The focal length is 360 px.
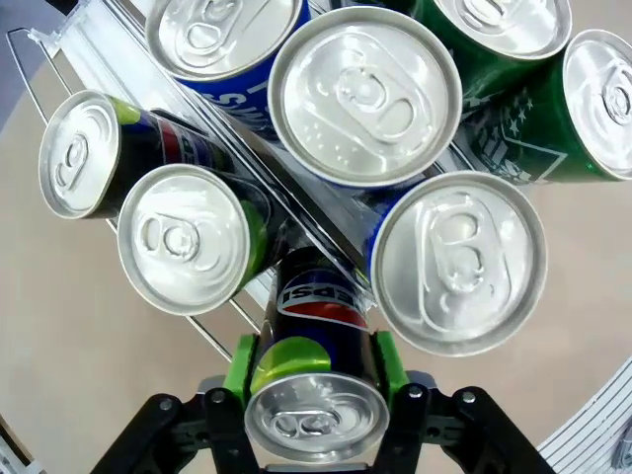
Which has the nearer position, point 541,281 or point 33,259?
point 541,281

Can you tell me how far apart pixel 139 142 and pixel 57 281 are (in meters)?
0.238

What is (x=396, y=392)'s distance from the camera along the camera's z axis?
4.10 inches

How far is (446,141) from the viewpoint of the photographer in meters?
0.085

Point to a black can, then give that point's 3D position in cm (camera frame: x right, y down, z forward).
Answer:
[316,396], at (0.0, 4.7, 10.0)

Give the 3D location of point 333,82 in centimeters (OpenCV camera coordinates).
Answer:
(0.4, -4.2, 8.8)

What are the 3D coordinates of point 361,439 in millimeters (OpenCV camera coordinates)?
(15, 67, 106)

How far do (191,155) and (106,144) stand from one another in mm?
53

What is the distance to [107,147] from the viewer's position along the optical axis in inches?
4.29

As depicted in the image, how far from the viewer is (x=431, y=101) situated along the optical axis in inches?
3.40

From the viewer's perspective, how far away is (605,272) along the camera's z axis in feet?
0.719

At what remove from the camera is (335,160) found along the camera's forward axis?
0.300 ft

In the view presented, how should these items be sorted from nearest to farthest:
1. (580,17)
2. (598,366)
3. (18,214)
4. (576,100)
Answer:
(576,100)
(580,17)
(598,366)
(18,214)

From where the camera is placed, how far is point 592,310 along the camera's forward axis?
22.4 cm

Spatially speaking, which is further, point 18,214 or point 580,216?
point 18,214

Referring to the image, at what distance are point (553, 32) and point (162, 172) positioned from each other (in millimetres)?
138

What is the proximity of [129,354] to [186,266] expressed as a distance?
0.210 meters

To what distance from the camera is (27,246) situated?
266 millimetres
